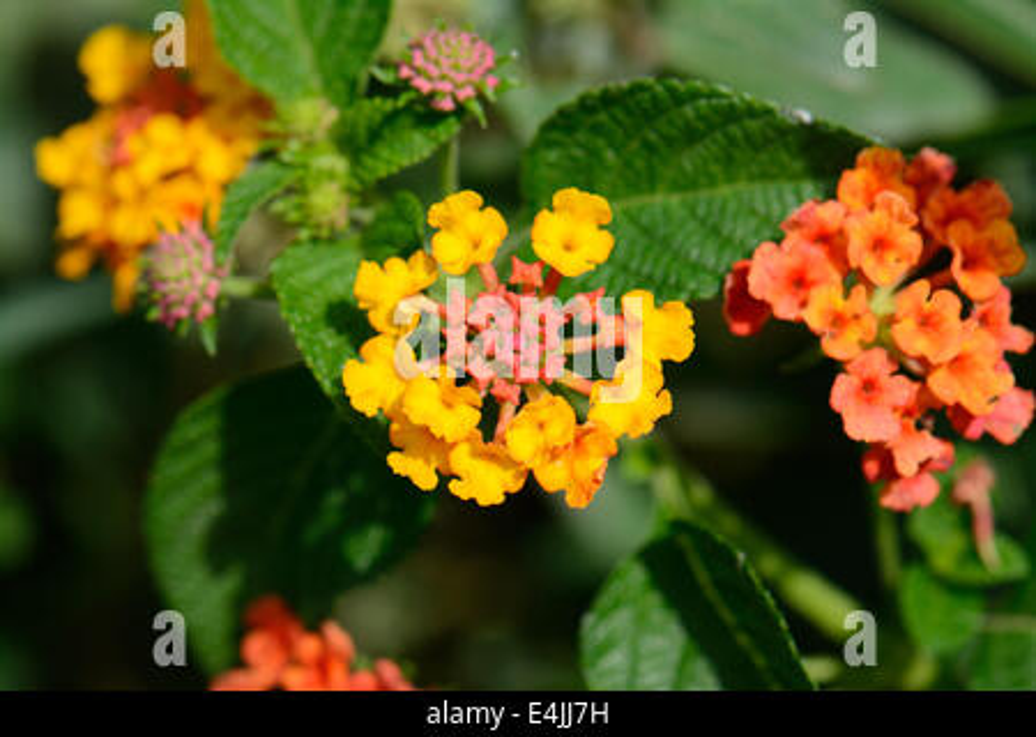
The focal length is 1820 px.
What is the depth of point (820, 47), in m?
0.250
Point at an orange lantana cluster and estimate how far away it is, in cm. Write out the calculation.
Position in the image: (302, 657)
Opposite edges: (242, 646), (413, 687)
Size in the image = sqrt((413 - 242)^2 + (687 - 646)^2) = 176 px
Actual size: about 1.8 cm
Depth = focal length * actual size / size in the image = 1820 * 1.8 / 176 = 18.6 cm
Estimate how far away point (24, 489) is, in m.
0.270
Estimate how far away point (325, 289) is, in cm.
17.2
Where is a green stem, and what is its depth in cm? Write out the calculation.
Position in the image: (756, 546)
Opposite edges: (659, 468), (843, 622)
Size in the image = sqrt((843 - 659)^2 + (622 - 468)^2) = 240 px
Actual size: about 2.6 cm
Depth = focal length * actual size / size in the image = 1820 * 2.6 / 240 = 19.7 cm
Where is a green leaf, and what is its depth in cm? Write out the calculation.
Position in the image: (684, 178)
Opposite edges: (523, 178), (850, 164)
Size in the image = sqrt((850 - 523)^2 + (178 - 164)^2) = 327 px
Actual size: about 3.1 cm
Depth = focal length * actual size / size in the image = 1820 * 3.1 / 327 = 17.3 cm
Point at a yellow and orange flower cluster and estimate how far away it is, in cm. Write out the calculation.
Position in the image: (509, 355)
Opposite edges: (353, 360), (684, 355)
Size in the image = sqrt((684 - 353)^2 + (360 - 355)^2) = 331 px
Actual size: about 2.9 cm
Depth = focal length * actual size / size in the image = 1820 * 2.9 / 331 = 15.9 cm
